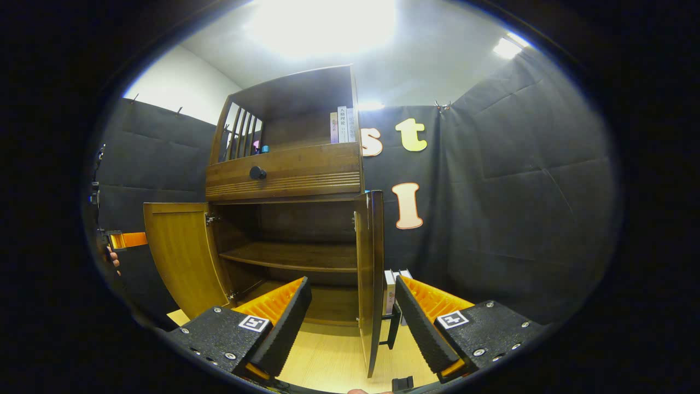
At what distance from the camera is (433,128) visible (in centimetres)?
103.4

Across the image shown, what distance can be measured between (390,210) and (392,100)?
3.129 ft

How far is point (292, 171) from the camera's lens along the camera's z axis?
430 millimetres

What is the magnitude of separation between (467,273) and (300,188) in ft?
2.728

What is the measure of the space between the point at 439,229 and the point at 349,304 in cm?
71.8

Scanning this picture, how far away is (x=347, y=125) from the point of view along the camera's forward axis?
1.919 feet

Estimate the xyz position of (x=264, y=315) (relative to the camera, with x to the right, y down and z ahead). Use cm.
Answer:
(-5.6, 8.4, 8.0)

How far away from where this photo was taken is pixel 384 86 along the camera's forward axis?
109.3cm

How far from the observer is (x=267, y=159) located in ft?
1.439

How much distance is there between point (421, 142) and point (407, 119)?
0.234 m

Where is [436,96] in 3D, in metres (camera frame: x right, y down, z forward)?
(0.681, -0.952, 1.031)

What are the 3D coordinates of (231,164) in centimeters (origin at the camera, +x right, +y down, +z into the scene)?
(-37.4, -13.2, 44.5)

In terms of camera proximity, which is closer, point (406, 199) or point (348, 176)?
point (348, 176)

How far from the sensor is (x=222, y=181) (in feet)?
1.452

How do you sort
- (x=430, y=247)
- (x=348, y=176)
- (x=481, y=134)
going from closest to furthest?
(x=348, y=176), (x=481, y=134), (x=430, y=247)

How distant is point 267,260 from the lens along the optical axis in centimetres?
47.7

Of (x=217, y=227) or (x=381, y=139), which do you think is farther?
(x=381, y=139)

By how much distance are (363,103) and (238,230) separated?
4.180 feet

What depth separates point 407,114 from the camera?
3.625 ft

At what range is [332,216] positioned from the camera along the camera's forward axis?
0.750m

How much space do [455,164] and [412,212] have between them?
42.1 cm

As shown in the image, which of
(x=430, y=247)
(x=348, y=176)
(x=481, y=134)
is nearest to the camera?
(x=348, y=176)

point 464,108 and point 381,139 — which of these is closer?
point 464,108
